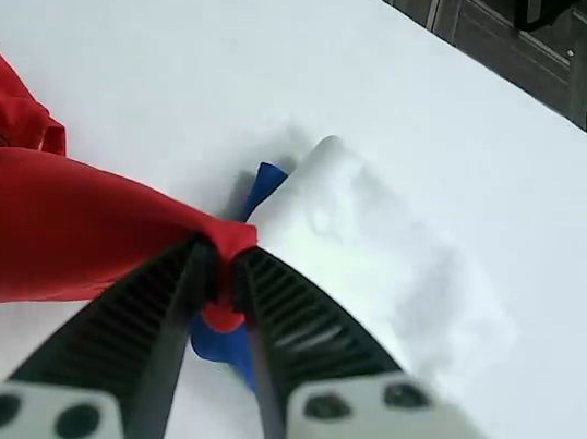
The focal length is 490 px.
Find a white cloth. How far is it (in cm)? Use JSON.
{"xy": [333, 221], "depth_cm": 27.3}
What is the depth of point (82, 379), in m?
0.08
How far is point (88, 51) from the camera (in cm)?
30.6
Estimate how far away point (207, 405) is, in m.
0.27
